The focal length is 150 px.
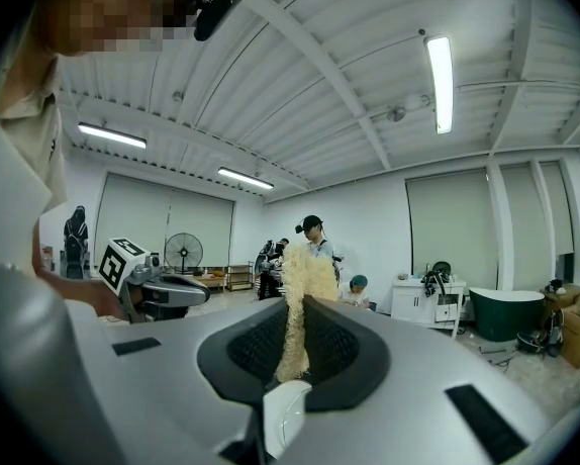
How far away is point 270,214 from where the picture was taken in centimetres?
470.9

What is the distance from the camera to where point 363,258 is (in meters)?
2.683

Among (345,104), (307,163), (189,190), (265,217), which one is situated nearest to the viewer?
(345,104)

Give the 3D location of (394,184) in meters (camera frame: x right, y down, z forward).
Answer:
(1.948, -0.882, 2.362)

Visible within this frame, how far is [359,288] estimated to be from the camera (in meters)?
1.880

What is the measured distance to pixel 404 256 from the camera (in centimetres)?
218.4

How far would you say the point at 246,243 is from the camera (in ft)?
14.661

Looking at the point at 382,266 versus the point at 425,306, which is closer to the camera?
the point at 425,306

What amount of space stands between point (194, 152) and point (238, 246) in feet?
8.956

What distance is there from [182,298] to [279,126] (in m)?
2.209

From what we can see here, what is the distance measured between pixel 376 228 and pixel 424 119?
6.384ft

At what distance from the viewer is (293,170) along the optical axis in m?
3.016

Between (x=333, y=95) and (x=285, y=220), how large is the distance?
3261 mm

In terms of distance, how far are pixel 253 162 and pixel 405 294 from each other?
3212 millimetres

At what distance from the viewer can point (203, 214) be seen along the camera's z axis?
377.5 centimetres

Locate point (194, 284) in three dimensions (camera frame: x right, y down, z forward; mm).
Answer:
(-167, 92, 240)

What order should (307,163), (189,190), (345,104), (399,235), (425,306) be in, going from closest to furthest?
(345,104)
(425,306)
(399,235)
(307,163)
(189,190)

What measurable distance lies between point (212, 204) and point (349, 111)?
3862 mm

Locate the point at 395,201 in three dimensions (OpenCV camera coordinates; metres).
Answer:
(1.924, -0.545, 2.351)

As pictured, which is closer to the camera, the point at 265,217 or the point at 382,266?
the point at 382,266

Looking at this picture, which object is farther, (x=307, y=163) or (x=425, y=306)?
(x=307, y=163)

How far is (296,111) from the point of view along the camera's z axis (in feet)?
4.948

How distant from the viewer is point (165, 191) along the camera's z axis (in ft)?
10.177
